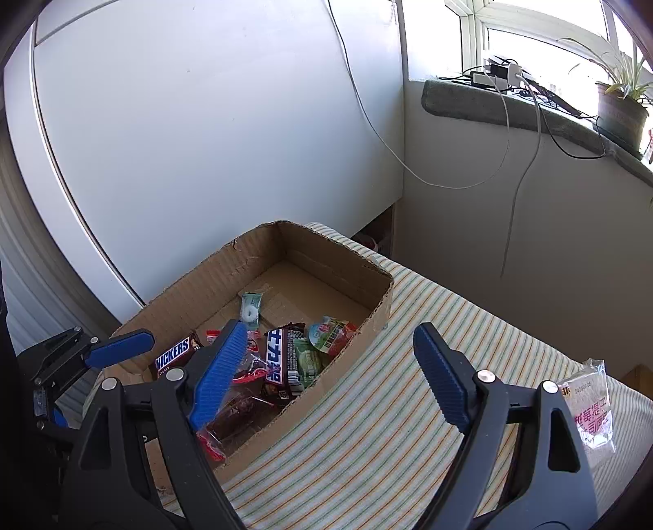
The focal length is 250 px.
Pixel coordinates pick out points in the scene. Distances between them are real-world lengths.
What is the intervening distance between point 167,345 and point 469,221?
2.049 feet

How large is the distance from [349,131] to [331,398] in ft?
1.345

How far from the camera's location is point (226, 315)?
265 millimetres

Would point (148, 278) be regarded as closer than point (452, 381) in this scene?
No

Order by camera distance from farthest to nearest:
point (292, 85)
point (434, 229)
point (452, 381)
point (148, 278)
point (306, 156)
point (434, 229)
point (306, 156)
point (292, 85)
point (148, 278)
point (452, 381)

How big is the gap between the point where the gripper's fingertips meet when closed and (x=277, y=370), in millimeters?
96

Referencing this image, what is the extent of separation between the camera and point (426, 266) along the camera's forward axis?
709 mm

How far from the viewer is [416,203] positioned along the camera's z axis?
2.059 feet

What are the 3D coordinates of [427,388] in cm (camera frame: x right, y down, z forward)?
(8.7, 11.4, 18.6)

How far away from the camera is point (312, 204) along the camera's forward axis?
0.426 m

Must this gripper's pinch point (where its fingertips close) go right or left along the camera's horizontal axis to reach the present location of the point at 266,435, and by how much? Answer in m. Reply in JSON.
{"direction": "left", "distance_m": 0.041}

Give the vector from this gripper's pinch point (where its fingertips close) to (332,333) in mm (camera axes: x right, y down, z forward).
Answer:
(3, 30, 85)

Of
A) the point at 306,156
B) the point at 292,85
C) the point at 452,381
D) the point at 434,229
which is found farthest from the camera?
the point at 434,229

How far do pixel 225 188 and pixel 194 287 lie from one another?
131 millimetres

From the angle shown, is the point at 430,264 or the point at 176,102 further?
the point at 430,264

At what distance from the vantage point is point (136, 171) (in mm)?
198

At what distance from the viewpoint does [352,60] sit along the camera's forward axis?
332 mm

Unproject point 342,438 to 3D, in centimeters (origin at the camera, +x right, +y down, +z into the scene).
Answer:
(1.2, 14.6, 16.5)

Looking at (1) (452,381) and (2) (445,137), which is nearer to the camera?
(1) (452,381)

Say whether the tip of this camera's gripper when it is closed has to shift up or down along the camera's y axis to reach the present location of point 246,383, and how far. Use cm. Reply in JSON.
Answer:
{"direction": "down", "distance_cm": 6.4}

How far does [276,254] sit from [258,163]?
0.127 m

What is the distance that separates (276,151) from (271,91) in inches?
3.45

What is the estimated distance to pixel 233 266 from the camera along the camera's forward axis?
27.4cm

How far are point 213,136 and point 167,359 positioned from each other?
0.823ft

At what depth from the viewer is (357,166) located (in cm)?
46.7

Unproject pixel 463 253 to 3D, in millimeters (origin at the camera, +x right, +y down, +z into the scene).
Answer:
(350, -11, 583)

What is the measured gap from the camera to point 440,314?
9.37 inches
